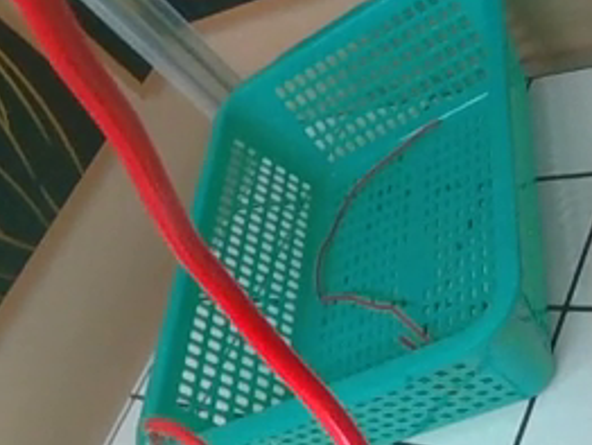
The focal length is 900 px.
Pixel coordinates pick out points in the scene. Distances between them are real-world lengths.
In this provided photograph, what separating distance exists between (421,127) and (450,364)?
0.34m

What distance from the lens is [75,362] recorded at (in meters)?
0.84

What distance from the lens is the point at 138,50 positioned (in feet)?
2.95

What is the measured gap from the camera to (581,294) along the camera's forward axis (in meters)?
0.51

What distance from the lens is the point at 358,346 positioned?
2.001ft

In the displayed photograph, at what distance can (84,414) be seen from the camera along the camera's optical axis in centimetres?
81.4

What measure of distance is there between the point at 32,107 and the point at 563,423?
0.57 metres

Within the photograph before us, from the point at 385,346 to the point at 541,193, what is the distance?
0.14 metres

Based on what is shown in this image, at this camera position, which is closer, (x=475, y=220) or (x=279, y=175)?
(x=475, y=220)

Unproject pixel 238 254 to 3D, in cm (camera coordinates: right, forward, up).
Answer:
(-4.1, 65.9, -2.4)

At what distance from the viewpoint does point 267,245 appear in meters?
0.68

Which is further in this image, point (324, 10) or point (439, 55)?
point (324, 10)

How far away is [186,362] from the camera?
22.69 inches

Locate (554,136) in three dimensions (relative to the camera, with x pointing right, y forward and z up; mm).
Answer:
(178, 608, 59)

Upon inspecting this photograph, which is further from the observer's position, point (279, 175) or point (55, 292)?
point (55, 292)

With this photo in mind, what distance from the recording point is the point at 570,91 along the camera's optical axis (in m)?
0.63

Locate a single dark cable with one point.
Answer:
(324,251)

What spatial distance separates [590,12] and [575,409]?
0.31 meters
